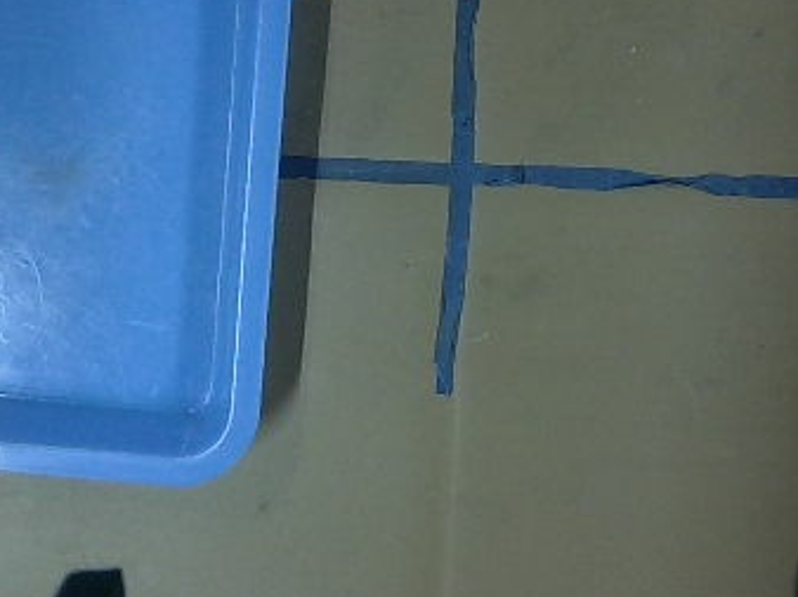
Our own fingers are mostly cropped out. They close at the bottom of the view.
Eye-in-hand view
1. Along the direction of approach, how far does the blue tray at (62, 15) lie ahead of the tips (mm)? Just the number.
328
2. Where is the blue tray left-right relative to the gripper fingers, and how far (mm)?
left by 147
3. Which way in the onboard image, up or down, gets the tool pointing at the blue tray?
up
